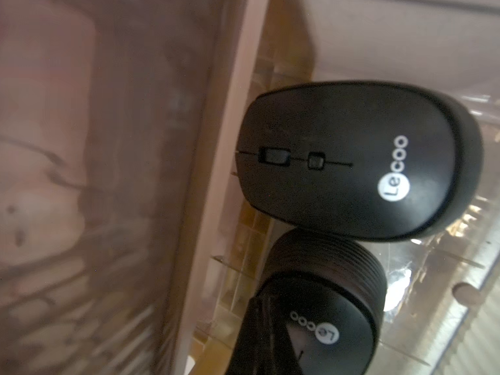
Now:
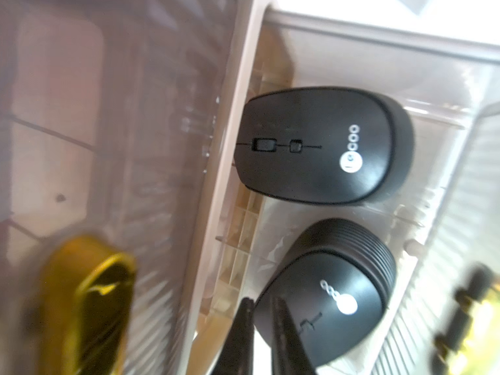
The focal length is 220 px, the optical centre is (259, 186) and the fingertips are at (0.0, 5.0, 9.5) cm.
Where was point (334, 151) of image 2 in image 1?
[370, 171]
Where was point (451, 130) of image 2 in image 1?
out of view
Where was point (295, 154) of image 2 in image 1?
[315, 171]
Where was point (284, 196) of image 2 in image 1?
[298, 223]
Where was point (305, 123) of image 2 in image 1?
[331, 131]
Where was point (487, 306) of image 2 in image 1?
out of view
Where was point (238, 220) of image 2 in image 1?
[242, 239]
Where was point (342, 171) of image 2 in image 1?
[381, 199]
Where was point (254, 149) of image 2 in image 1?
[261, 160]
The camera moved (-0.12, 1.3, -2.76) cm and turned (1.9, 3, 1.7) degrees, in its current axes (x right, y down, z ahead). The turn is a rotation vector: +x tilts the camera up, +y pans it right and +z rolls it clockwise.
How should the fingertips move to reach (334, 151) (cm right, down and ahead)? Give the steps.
Same point in image 1: (370, 171)
Lens distortion: small
Corrected for the turn = (370, 171) rotated by (-1.9, -3, -1.7) degrees = (355, 176)
Parallax in y = 176 - 151 = 25 px
Pixels from centre = 176 - 186 = -10 px
Depth = (focal length * move down - pixels from centre * move ahead) / parallax = (220 * 1.3 - (-10) * (-2.76)) / 25 = (286 - 27.6) / 25 = 258.4 / 25 = 10.3 cm
Right of the camera = (x - centre x) * depth / focal length = (334 - 259) * 10.3 / 220 = 3.5 cm
Down from the camera = (y - centre y) * depth / focal length = (151 - 186) * 10.3 / 220 = -1.6 cm
From the fingertips = (right, down, depth) - fingertips = (3.5, -1.6, 10.3) - (0.0, 5.0, 9.5) = (3.5, -6.6, 0.8) cm
Would closing now pinch that exact spot? no
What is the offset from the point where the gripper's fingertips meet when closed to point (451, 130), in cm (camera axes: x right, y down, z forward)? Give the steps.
Same point in image 1: out of view, so can't triangulate
Depth by eye: about 12.9 cm
Right of the camera: about 11.3 cm
Down from the camera: about -3.1 cm
From the fingertips = (right, down, depth) - fingertips = (11.3, -3.1, 12.9) - (0.0, 5.0, 9.5) = (11.3, -8.1, 3.4) cm
Would closing now pinch that exact spot? no
